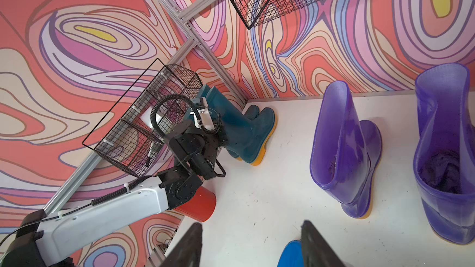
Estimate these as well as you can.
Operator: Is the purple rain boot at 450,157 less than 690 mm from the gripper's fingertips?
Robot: Yep
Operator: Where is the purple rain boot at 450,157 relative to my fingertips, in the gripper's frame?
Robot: Right: 315 mm, down: 83 mm and forward: 181 mm
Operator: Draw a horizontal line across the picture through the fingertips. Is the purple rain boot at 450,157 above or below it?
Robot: Above
